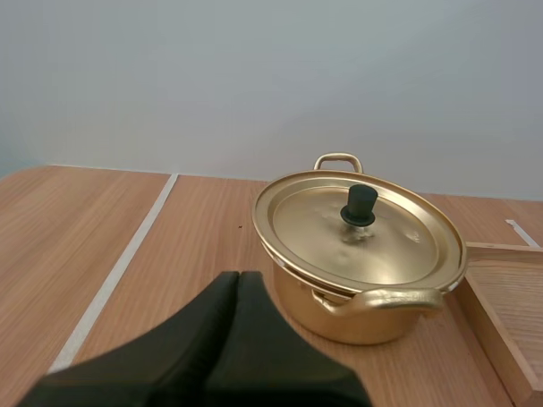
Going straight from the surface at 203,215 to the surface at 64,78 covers 247 millimeters.
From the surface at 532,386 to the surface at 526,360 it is 40 millimeters.
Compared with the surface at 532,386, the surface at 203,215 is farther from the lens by 194 millimeters.
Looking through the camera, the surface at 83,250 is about 350 millimeters away.
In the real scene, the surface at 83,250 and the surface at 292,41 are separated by 320 millimeters, point to point.
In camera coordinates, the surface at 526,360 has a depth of 258 millimeters.
